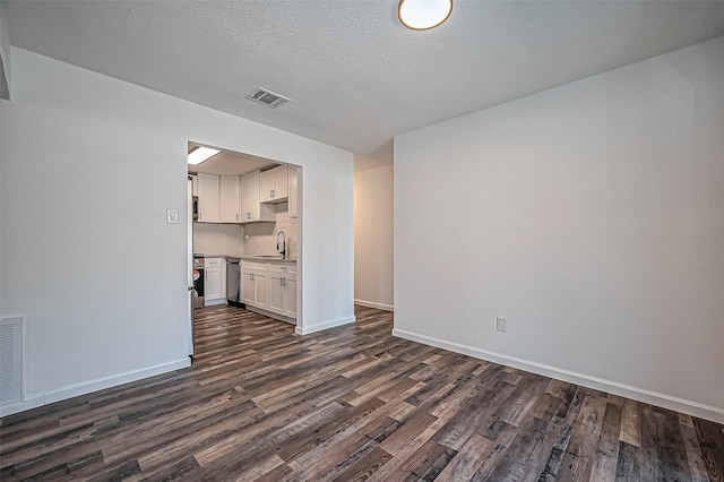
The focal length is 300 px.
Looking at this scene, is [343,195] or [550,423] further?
[343,195]

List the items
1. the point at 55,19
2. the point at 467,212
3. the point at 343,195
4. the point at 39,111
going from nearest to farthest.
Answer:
the point at 55,19 → the point at 39,111 → the point at 467,212 → the point at 343,195

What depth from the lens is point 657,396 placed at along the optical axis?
7.31 feet

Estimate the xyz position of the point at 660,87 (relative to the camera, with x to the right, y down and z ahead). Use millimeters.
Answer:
(2218, -1141, 2246)

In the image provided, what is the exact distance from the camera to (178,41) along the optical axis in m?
2.06

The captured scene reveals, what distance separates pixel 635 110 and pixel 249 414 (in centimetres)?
367

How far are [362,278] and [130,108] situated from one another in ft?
13.9

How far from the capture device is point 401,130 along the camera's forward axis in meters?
3.73

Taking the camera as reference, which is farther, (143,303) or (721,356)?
(143,303)

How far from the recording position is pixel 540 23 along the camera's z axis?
189 centimetres

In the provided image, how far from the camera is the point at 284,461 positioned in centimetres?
166

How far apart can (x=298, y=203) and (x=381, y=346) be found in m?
2.11

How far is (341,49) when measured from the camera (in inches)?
84.0

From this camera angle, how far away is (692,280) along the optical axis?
84.0 inches

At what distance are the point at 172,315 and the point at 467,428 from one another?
8.78 feet

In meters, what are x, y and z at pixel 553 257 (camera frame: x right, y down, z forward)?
(1.72, 0.15, 2.71)

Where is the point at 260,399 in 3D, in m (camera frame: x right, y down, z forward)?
(-0.77, 1.21, 2.31)

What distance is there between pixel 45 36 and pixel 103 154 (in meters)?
0.80

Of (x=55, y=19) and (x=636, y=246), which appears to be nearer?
(x=55, y=19)

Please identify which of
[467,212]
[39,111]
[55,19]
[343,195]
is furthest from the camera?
[343,195]

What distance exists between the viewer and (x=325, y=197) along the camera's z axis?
4270 millimetres

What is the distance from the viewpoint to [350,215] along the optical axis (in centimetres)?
461

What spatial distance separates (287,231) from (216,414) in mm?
3789
